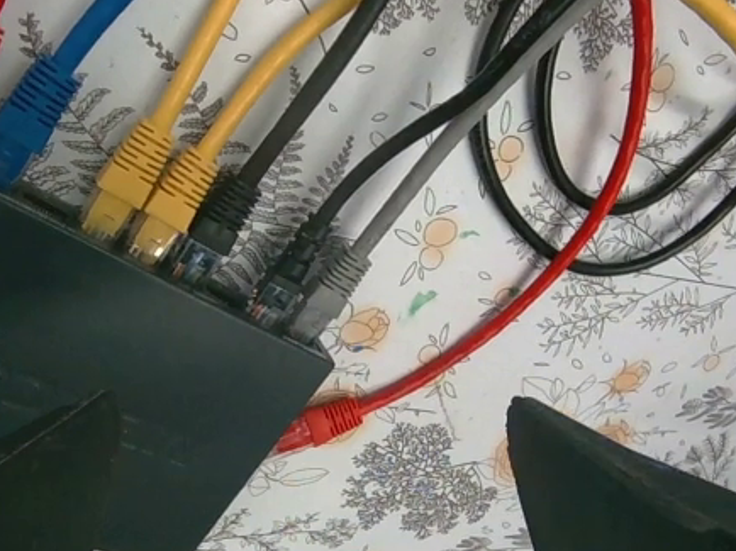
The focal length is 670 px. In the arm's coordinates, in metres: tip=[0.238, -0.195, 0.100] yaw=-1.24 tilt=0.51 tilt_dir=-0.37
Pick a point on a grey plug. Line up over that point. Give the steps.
Grey plug: pixel (333, 277)
Where the gripper would land: (231, 278)
Error right in the image: about 0.029 m
Error up in the image: about 0.002 m
Image right, in the arm's axes = (cos(yaw), sin(yaw)) = (cos(-1.24), sin(-1.24)) = (0.325, -0.946)
Image up, in the arm's axes = (-sin(yaw), cos(yaw)) = (0.946, 0.325)
Move = error right * image right + error up * image up = 0.029 * (0.325, -0.946) + 0.002 * (0.946, 0.325) = (0.011, -0.027) m
New position = tip + move = (0.238, -0.195) + (0.011, -0.027) = (0.249, -0.222) m
Distance to move = sqrt(0.011^2 + (-0.027)^2) = 0.029 m
Lined up before the move (within 0.02 m)? 0.029 >= 0.02, so no
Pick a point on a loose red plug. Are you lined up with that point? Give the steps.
Loose red plug: pixel (329, 419)
Where the gripper would land: (231, 278)
Error right in the image: about 0.033 m
Error up in the image: about -0.061 m
Image right, in the arm's axes = (cos(yaw), sin(yaw)) = (cos(-1.24), sin(-1.24)) = (0.325, -0.946)
Image up, in the arm's axes = (-sin(yaw), cos(yaw)) = (0.946, 0.325)
Move = error right * image right + error up * image up = 0.033 * (0.325, -0.946) + (-0.061) * (0.946, 0.325) = (-0.047, -0.051) m
New position = tip + move = (0.238, -0.195) + (-0.047, -0.051) = (0.191, -0.246) m
Distance to move = sqrt((-0.047)^2 + (-0.051)^2) = 0.069 m
Lined up (within 0.02 m)? 0.069 >= 0.02, so no
